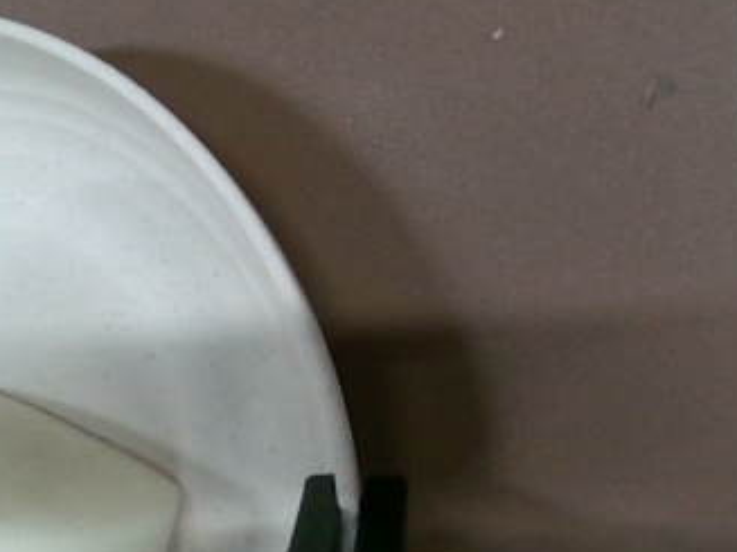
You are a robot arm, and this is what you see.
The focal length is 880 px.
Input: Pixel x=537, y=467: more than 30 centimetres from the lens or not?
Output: Nope
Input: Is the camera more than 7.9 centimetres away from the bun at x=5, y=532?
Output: Yep
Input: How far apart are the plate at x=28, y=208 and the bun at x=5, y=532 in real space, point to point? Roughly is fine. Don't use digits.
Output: Six centimetres
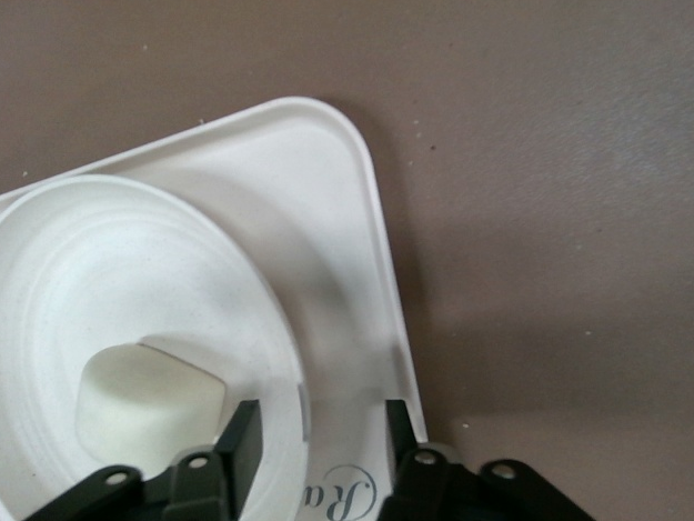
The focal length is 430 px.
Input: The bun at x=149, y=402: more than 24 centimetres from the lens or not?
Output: Nope
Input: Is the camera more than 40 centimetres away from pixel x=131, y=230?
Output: Nope
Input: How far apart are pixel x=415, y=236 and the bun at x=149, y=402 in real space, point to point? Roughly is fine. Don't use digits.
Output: Thirteen centimetres
